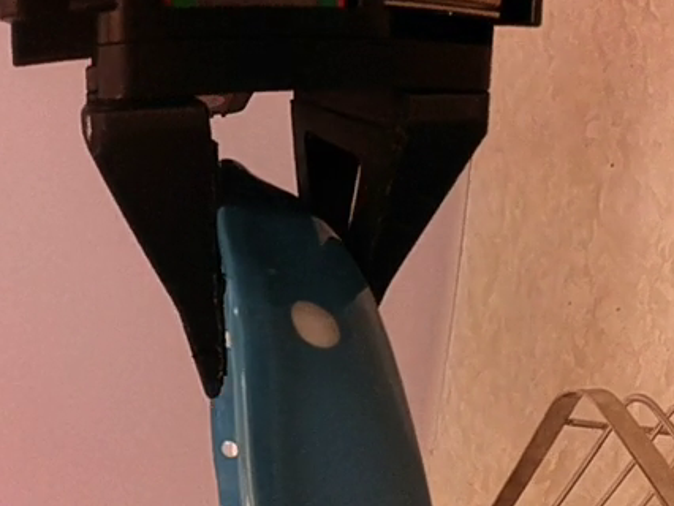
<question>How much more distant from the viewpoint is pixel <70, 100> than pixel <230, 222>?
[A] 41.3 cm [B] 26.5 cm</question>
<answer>A</answer>
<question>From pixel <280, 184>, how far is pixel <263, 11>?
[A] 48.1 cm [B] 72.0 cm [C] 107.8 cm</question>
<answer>A</answer>
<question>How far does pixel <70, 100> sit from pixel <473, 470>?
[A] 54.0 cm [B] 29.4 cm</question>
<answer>A</answer>
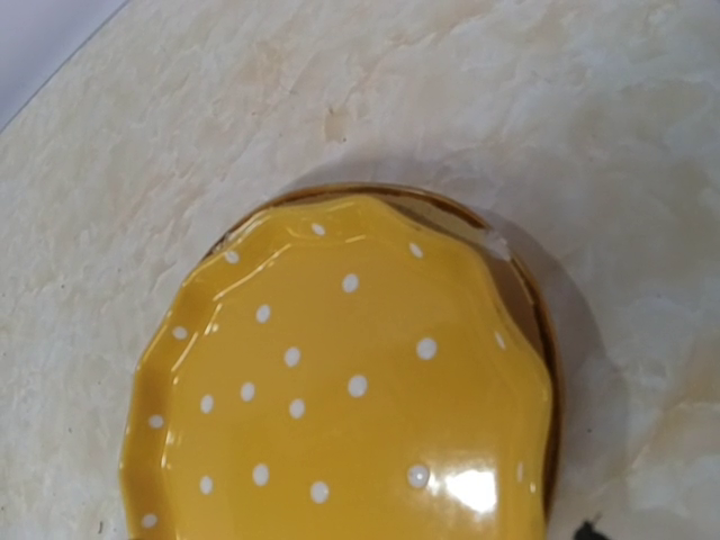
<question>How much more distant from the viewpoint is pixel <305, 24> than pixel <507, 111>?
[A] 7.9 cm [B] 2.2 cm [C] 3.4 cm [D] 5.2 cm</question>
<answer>A</answer>
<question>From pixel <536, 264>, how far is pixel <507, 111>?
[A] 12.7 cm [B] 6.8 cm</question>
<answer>B</answer>
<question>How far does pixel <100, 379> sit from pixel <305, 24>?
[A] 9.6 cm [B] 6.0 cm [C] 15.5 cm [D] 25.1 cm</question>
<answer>D</answer>
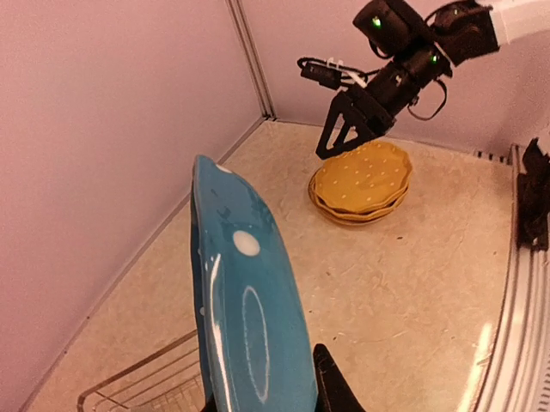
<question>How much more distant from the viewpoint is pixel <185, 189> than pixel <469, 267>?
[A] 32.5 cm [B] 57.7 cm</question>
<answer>A</answer>
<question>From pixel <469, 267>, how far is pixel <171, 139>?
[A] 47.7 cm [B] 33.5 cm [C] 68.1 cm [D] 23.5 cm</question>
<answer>C</answer>
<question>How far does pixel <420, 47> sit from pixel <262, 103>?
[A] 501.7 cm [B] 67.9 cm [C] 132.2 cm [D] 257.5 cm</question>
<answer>B</answer>
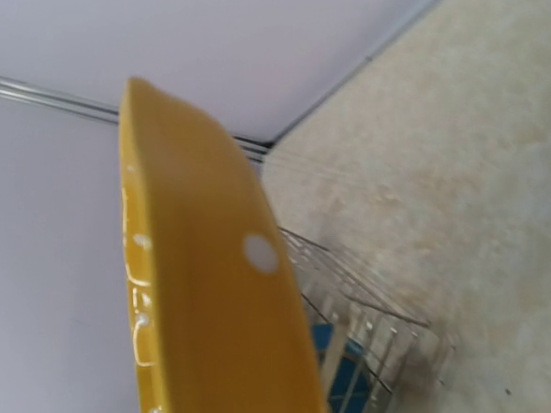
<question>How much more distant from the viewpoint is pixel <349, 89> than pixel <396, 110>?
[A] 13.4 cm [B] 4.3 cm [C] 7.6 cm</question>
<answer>A</answer>
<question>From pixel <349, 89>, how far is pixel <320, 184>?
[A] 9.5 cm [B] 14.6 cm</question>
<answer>B</answer>
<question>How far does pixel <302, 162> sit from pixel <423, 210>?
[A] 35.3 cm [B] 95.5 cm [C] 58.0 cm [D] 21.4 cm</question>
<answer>A</answer>
